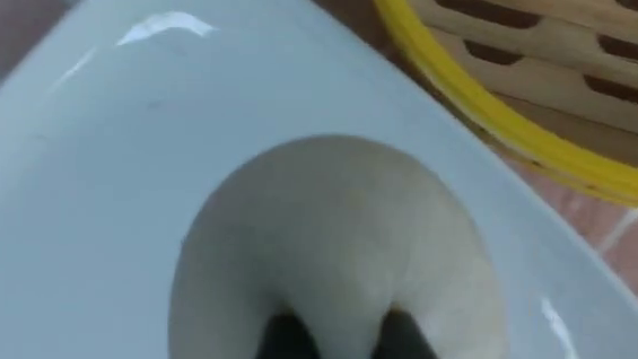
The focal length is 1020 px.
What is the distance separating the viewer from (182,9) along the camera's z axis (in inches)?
13.96

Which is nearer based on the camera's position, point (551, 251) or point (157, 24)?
point (551, 251)

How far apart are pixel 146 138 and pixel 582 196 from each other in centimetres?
15.2

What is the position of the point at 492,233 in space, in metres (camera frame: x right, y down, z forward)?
(0.057, 0.017, 0.338)

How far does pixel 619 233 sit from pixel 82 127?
0.189 metres

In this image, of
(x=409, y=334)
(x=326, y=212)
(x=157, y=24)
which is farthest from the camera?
(x=157, y=24)

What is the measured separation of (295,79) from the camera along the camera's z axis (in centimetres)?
35.0

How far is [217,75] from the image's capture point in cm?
35.8

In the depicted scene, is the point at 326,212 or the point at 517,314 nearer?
the point at 326,212

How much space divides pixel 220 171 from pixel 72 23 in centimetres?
7.3

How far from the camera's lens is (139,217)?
36.3 centimetres

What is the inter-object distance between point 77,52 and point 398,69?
113 millimetres

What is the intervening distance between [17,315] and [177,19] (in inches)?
4.74

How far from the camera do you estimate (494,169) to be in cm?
32.8

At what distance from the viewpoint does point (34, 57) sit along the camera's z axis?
35.4 centimetres

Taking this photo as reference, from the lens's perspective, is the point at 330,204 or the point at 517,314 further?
the point at 517,314

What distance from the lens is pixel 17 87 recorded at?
0.356m

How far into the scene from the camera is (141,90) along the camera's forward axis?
36.2cm

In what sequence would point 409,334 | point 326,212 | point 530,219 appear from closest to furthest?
point 409,334 < point 326,212 < point 530,219

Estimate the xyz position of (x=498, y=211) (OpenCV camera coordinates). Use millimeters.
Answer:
(58, 10, 334)

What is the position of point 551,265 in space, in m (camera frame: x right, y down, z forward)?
(0.074, 0.027, 0.331)

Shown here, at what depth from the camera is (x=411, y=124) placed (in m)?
0.337

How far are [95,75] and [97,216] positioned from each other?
0.050 m
